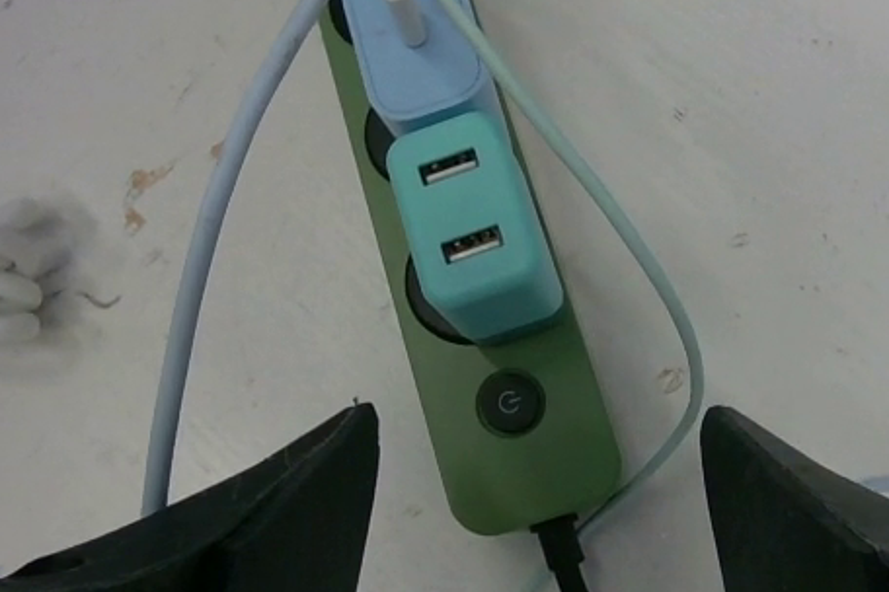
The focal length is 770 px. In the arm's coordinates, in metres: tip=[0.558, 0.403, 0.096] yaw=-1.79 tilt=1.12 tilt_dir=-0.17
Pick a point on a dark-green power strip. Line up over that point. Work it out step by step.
Dark-green power strip: pixel (505, 481)
Where the gripper would land: (559, 448)
Error right in the picture ≈ -0.014 m
Error up in the picture ≈ -0.008 m
Picture right, in the arm's axes = (cos(yaw), sin(yaw)) = (cos(-1.79), sin(-1.79)) = (-0.217, -0.976)
Picture up, in the arm's axes = (-sin(yaw), cos(yaw)) = (0.976, -0.217)
Move = error right × picture right + error up × picture up = -0.014 × (-0.217, -0.976) + (-0.008) × (0.976, -0.217) = (-0.005, 0.015) m
Goal = tip + move = (0.558, 0.403) + (-0.005, 0.015) = (0.553, 0.418) m
Distance to move = √((-0.005)² + 0.015²) = 0.016 m
Lined up to begin with (within 0.02 m)? 0.016 < 0.02, so yes
